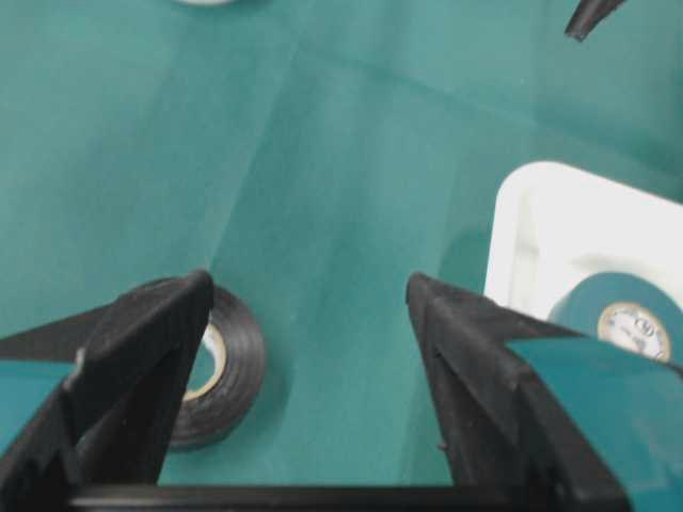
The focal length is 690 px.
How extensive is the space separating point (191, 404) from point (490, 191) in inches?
7.82

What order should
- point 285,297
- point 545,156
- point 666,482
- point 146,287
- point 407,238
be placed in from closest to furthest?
point 666,482 < point 146,287 < point 285,297 < point 407,238 < point 545,156

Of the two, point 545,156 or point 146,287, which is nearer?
point 146,287

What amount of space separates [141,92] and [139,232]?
81 millimetres

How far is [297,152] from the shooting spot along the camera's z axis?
0.36 meters

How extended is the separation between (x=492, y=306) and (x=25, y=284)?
9.40 inches

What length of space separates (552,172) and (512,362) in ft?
0.86

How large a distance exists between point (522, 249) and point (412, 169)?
71 mm

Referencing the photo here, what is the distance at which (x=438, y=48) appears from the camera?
0.42 metres

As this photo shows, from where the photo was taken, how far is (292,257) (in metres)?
0.33

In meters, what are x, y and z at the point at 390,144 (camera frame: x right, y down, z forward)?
(0.029, -0.066, 0.376)

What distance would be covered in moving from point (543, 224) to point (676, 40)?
214 millimetres

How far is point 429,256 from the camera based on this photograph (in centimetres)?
34.9

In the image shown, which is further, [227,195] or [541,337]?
[227,195]

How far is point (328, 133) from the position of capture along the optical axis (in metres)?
0.37

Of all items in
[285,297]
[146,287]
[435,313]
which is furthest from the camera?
[285,297]

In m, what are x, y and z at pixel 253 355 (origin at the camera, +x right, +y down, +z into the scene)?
(-0.035, 0.037, 0.287)

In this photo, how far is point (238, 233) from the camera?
0.33 m

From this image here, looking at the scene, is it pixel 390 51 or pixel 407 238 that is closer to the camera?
pixel 407 238

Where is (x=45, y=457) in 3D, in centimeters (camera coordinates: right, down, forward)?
(-3.3, 2.2, 7.8)

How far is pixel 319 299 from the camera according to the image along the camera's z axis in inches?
12.83

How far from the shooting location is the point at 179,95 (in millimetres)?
360

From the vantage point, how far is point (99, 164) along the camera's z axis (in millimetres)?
332
